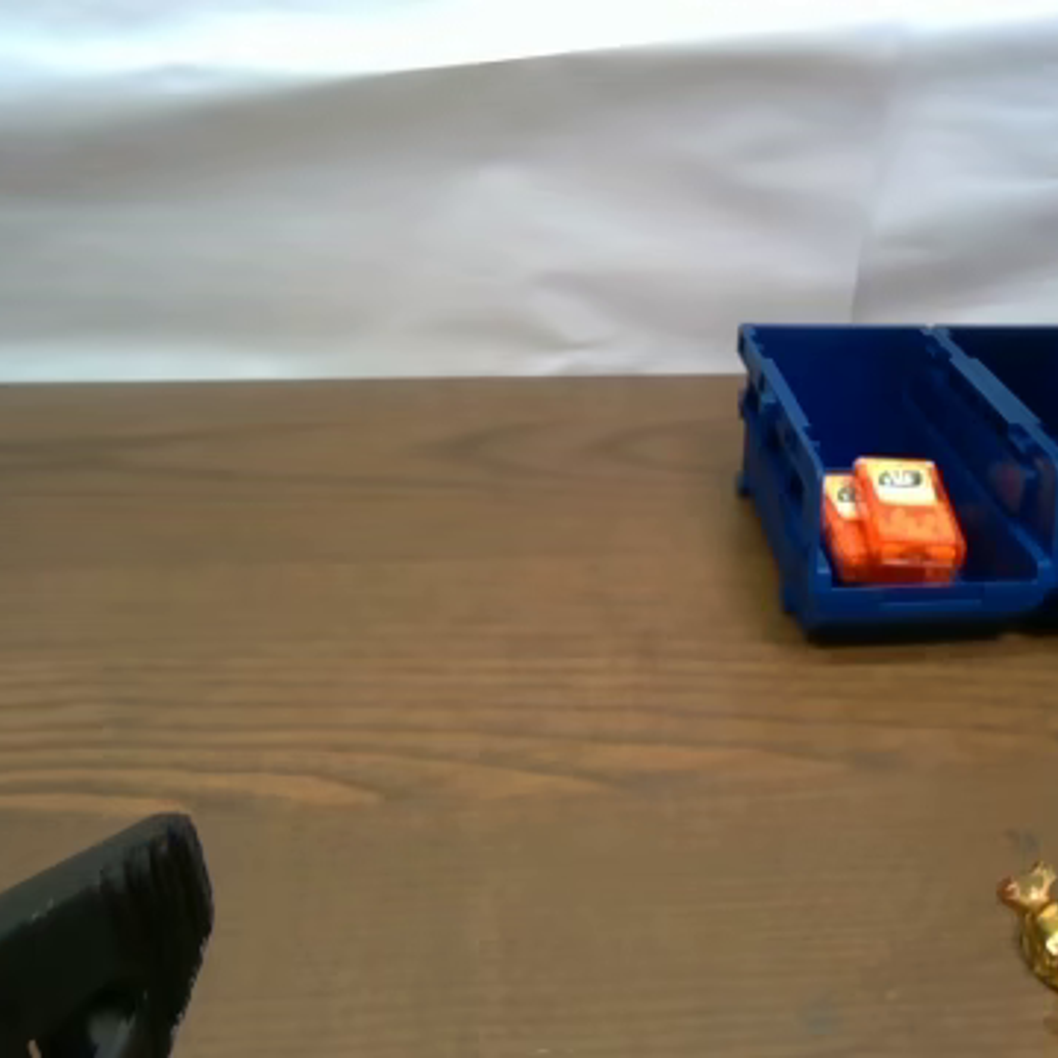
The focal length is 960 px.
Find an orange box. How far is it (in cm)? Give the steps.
Pixel: (912, 530)
Opposite edges: (866, 525), (950, 513)
Apparent size = √((950 − 866)² + (525 − 513)²) = 85 px
Physical size ≈ 3.6 cm
Distance from the camera = focal length × physical size / apparent size = 960 × 3.6 / 85 = 40.7 cm
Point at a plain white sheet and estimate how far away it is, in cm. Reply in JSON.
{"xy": [69, 189], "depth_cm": 52.7}
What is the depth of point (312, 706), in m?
0.35
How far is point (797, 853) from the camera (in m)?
0.30
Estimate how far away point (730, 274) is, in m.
0.57
